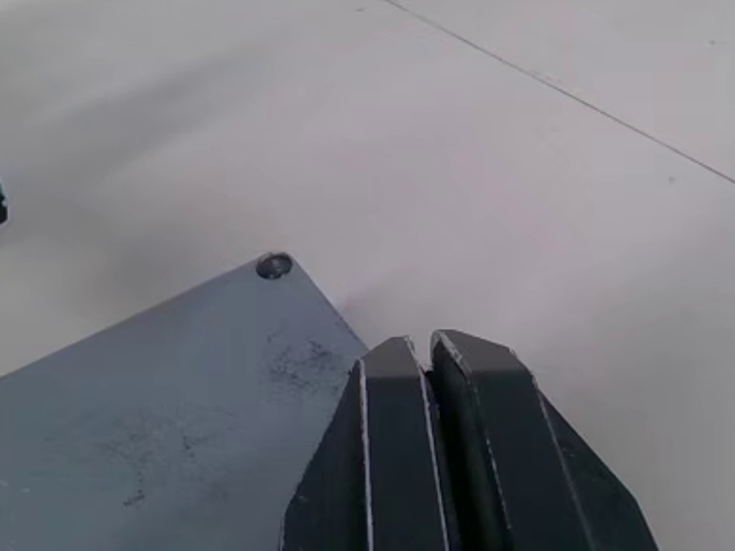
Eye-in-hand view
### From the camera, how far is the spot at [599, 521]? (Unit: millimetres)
roughly 63 millimetres

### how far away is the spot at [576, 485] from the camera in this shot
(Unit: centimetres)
roughly 6.6 centimetres

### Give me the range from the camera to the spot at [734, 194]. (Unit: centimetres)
roughly 24.5 centimetres

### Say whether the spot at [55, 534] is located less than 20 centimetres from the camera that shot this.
yes

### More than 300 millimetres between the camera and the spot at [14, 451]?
no

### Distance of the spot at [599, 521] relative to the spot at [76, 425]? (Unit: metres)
roughly 0.095 metres

